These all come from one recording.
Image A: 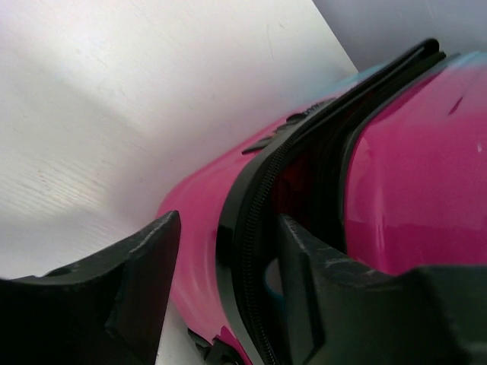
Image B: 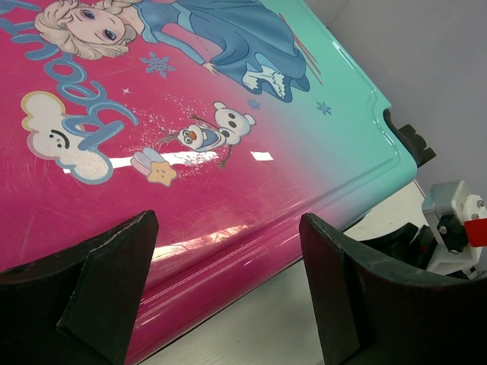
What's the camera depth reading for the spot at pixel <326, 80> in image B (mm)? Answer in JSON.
{"answer_mm": 280}

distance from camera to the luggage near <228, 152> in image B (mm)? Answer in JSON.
{"answer_mm": 192}

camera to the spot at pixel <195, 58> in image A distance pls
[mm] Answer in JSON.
{"answer_mm": 258}

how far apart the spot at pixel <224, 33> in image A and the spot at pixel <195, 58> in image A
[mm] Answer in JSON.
{"answer_mm": 49}

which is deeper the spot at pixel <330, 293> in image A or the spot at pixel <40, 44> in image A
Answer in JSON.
{"answer": "spot at pixel <40, 44> in image A"}

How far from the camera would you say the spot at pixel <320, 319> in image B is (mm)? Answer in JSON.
{"answer_mm": 114}

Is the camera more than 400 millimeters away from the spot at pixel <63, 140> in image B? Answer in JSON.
{"answer": false}

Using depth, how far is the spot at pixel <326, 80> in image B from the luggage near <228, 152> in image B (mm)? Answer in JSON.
{"answer_mm": 148}

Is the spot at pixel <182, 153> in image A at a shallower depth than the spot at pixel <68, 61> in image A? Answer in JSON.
{"answer": false}

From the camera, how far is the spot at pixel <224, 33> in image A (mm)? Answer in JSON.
{"answer_mm": 282}

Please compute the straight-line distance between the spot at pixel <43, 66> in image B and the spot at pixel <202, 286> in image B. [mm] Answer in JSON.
{"answer_mm": 151}

